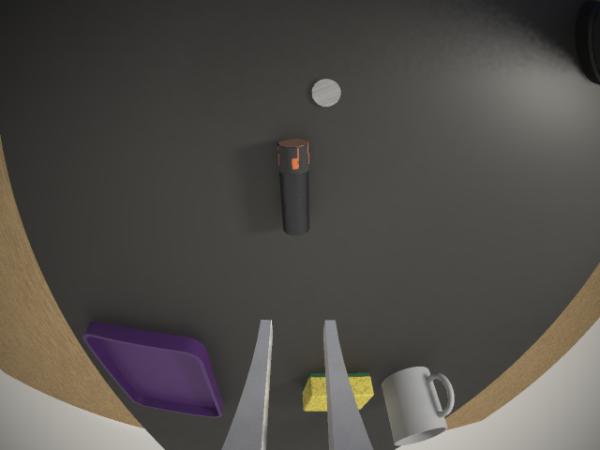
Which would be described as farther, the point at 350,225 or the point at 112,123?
the point at 350,225

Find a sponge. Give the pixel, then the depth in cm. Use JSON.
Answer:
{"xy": [318, 390], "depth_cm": 35.9}

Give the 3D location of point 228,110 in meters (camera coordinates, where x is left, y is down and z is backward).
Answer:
(0.049, -0.079, -0.185)

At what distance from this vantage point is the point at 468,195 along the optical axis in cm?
23.0

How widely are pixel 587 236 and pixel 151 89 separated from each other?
21.47 inches

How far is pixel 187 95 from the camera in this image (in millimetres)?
176

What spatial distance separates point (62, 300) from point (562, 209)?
64.9 cm

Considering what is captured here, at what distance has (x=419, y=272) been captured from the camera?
27.9cm

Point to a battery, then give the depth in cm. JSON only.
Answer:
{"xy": [294, 186], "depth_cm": 19.7}

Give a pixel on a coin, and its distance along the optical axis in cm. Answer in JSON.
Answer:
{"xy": [325, 92], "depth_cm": 18.0}

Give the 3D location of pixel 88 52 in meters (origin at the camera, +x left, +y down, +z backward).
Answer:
(0.157, -0.128, -0.147)

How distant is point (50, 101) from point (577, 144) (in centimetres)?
50.6

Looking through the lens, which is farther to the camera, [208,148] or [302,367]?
[302,367]

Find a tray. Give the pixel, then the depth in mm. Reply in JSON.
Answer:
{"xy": [157, 368], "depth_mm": 372}

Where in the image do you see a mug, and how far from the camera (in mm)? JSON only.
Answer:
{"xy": [415, 405], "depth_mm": 345}

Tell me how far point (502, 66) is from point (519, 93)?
0.103ft

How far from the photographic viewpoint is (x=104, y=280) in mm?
270

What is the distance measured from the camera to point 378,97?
0.604 feet

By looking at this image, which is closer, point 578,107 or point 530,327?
point 578,107

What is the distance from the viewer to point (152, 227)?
0.769ft

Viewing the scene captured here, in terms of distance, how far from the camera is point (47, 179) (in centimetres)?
19.9

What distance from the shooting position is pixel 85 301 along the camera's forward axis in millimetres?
290
